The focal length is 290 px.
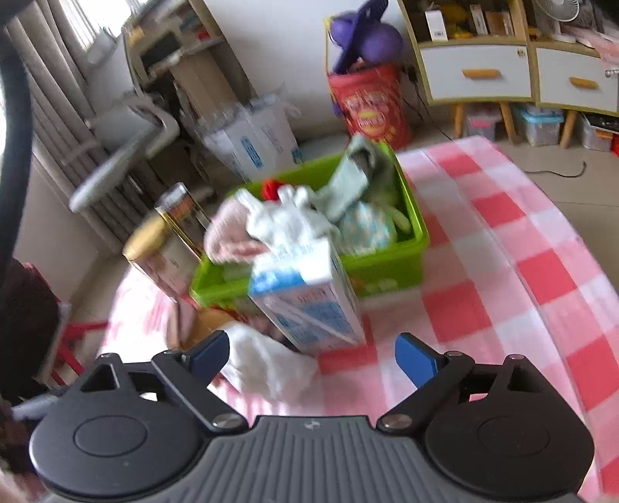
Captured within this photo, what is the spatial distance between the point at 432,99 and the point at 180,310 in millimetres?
935

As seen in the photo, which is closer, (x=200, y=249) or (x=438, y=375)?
(x=438, y=375)

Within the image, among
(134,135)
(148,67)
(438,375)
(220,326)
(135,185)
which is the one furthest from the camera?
(148,67)

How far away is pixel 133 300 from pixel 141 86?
1047 millimetres

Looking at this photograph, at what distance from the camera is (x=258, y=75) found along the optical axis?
3.694ft

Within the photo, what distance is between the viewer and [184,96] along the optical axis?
99.1cm

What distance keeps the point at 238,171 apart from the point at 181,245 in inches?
32.91

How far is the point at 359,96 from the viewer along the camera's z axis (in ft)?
2.861

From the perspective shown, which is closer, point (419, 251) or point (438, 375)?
point (438, 375)

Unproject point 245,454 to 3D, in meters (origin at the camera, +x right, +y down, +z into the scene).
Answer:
(-0.013, 0.035, 0.046)

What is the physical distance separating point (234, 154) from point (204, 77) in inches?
18.52

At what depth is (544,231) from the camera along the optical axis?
24.3 cm

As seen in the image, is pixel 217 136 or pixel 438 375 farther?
pixel 217 136

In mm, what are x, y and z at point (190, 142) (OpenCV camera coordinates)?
(-597, -623, 1242)

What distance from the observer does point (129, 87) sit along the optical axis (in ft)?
2.760

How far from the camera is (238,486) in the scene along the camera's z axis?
3.8 cm

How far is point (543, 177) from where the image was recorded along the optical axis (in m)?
0.655

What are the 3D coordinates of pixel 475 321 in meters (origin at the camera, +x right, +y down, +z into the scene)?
(0.146, 0.047, 0.225)

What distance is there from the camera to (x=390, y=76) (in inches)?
32.46

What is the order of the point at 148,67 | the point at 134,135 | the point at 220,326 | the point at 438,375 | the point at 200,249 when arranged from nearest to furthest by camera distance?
the point at 438,375
the point at 220,326
the point at 200,249
the point at 134,135
the point at 148,67

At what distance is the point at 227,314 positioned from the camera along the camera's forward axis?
27.3 centimetres

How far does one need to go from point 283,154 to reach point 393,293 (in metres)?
0.985

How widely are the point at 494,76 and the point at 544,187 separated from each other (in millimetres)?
374
